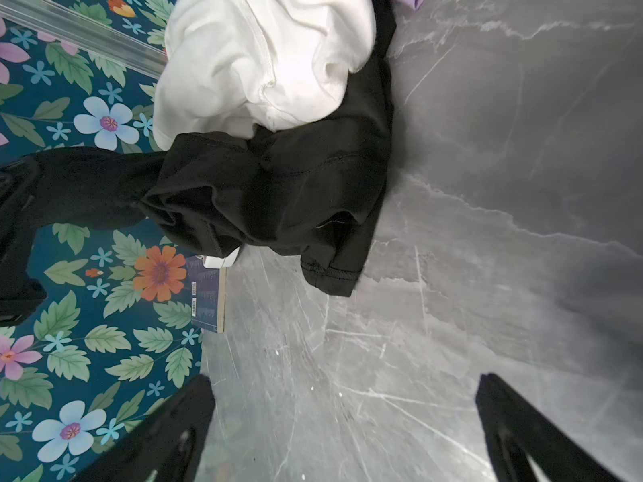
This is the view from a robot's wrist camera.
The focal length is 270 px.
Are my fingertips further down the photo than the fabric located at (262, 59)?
Yes
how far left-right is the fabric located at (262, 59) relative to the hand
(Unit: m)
Left: 0.061m
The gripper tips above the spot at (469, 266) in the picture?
No
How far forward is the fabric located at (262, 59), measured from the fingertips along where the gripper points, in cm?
19.1cm
